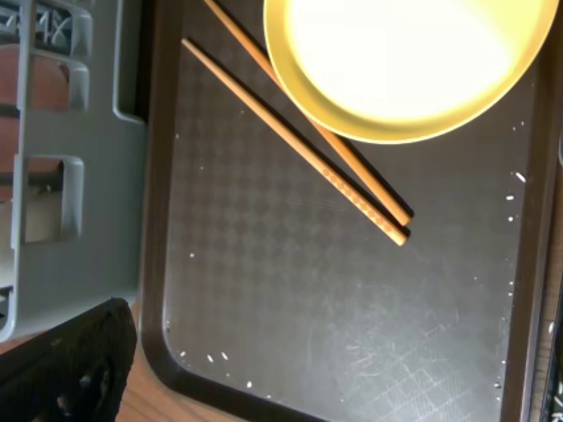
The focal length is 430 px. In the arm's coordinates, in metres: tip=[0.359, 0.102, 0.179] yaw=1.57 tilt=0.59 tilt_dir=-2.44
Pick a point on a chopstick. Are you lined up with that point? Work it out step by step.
Chopstick: at (295, 142)
Going straight down, the gripper lands at: (459, 242)
Gap right in the picture ≈ -0.115 m
Gap up in the picture ≈ 0.066 m
Picture right, in the arm's axes = (cos(yaw), sin(yaw)) = (cos(1.57), sin(1.57)) = (0.001, 1.000)
Picture up, in the arm's axes = (-sin(yaw), cos(yaw)) = (-1.000, 0.001)
Move = gap right × picture right + gap up × picture up = -0.115 × (0.001, 1.000) + 0.066 × (-1.000, 0.001) = (-0.066, -0.115) m
New position = tip + move = (0.359, 0.102) + (-0.066, -0.115) = (0.293, -0.013) m
Distance to move = √((-0.066)² + (-0.115)²) = 0.133 m
Lined up (within 0.02 m)? 0.133 ≥ 0.02, so no
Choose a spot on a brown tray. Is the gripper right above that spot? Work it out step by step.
Brown tray: at (368, 330)
Going straight down, the gripper lands at: (459, 242)
Gap right in the picture ≈ -0.060 m
Gap up in the picture ≈ -0.063 m
Picture right, in the arm's axes = (cos(yaw), sin(yaw)) = (cos(1.57), sin(1.57)) = (0.001, 1.000)
Picture up, in the arm's axes = (-sin(yaw), cos(yaw)) = (-1.000, 0.001)
Move = gap right × picture right + gap up × picture up = -0.060 × (0.001, 1.000) + (-0.063) × (-1.000, 0.001) = (0.063, -0.060) m
New position = tip + move = (0.359, 0.102) + (0.063, -0.060) = (0.422, 0.042) m
Distance to move = √(0.063² + (-0.060)²) = 0.087 m
Lined up (within 0.02 m)? 0.087 ≥ 0.02, so no
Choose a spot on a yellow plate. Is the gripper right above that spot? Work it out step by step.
Yellow plate: at (406, 25)
Going straight down, the gripper lands at: (459, 242)
Gap right in the picture ≈ -0.033 m
Gap up in the picture ≈ 0.139 m
Picture right, in the arm's axes = (cos(yaw), sin(yaw)) = (cos(1.57), sin(1.57)) = (0.001, 1.000)
Picture up, in the arm's axes = (-sin(yaw), cos(yaw)) = (-1.000, 0.001)
Move = gap right × picture right + gap up × picture up = -0.033 × (0.001, 1.000) + 0.139 × (-1.000, 0.001) = (-0.139, -0.033) m
New position = tip + move = (0.359, 0.102) + (-0.139, -0.033) = (0.220, 0.069) m
Distance to move = √((-0.139)² + (-0.033)²) = 0.143 m
Lined up (within 0.02 m)? 0.143 ≥ 0.02, so no
